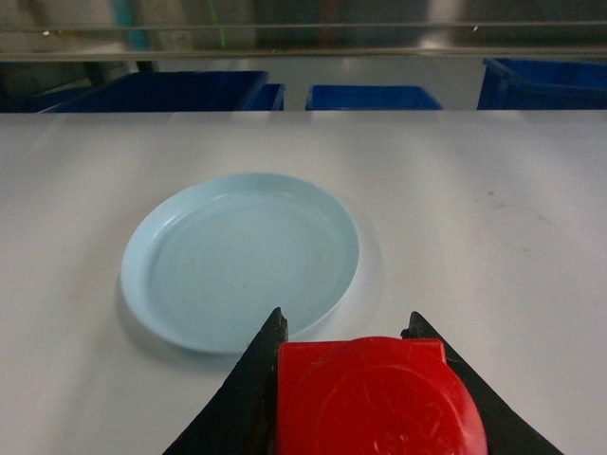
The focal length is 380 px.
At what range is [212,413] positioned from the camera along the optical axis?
0.206ft

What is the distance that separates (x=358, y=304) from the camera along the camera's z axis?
28.2 centimetres

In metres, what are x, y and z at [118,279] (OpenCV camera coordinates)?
(-0.155, 0.035, 0.303)

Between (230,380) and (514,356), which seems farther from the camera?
(514,356)

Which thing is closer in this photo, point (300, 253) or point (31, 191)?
point (300, 253)

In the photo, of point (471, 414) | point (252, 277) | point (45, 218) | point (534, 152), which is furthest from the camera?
point (534, 152)

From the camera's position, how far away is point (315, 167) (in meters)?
0.41

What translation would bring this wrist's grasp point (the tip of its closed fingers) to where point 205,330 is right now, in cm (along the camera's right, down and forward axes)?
(-8.3, 4.4, 16.4)

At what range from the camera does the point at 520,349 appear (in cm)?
25.7

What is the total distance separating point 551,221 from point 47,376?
0.42 m

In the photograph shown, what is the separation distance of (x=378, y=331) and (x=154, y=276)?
178 mm

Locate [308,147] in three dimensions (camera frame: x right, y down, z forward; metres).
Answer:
(-0.002, -0.101, 0.435)

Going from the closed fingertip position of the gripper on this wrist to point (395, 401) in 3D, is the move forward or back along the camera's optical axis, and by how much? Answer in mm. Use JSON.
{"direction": "back", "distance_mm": 42}

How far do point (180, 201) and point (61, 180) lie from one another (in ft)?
0.52

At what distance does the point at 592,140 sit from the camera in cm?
44.3

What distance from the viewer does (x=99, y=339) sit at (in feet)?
0.87

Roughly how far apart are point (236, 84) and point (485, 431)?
102.4 cm

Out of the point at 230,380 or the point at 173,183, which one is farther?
the point at 173,183

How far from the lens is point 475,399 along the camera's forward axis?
2.66 inches

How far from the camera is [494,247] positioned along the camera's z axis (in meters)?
0.32

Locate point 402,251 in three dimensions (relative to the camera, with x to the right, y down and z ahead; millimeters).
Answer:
(78, 14, 320)

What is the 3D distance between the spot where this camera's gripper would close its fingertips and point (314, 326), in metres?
0.17

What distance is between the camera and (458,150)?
430 mm

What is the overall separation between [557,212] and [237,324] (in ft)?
1.02

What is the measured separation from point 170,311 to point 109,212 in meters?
0.14

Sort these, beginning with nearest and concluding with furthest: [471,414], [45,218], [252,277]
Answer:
[471,414] → [252,277] → [45,218]

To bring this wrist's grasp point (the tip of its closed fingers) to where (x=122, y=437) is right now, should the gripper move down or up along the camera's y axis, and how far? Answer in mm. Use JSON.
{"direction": "down", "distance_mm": 96}
